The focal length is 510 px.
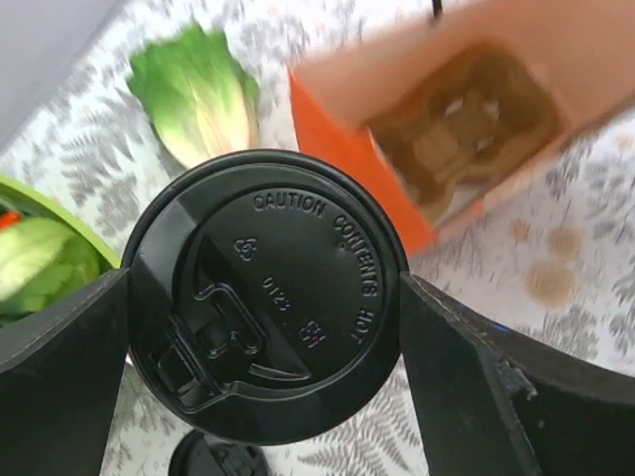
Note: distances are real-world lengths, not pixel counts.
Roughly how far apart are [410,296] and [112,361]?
76mm

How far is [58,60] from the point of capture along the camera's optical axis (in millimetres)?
622

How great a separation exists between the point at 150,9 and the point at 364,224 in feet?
2.011

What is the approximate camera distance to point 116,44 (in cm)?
62.4

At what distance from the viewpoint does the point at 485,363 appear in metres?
0.089

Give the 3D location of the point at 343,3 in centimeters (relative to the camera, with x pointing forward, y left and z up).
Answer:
(60.0, -3.1, 27.7)

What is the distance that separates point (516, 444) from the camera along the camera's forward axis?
3.10 inches

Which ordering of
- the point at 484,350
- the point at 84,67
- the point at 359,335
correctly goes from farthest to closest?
the point at 84,67 > the point at 359,335 > the point at 484,350

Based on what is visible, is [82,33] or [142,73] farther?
[82,33]

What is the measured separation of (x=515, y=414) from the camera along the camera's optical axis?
7.9cm

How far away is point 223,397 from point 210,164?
2.56 inches

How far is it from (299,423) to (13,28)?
24.06 inches

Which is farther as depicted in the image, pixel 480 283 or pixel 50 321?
pixel 480 283

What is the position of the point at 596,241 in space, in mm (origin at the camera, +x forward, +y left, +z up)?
(478, -248, -3)

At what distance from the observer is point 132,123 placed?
0.581 metres

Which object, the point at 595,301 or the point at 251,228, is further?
the point at 595,301

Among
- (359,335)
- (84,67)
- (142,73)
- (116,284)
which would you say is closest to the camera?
(116,284)

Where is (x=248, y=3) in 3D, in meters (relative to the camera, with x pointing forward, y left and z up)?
(0.618, 0.086, 0.291)

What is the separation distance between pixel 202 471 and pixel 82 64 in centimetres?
50.2

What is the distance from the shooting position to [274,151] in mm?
146

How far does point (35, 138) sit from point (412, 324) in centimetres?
60.6

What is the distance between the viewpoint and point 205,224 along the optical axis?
14.2cm

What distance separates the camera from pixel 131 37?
0.625 m
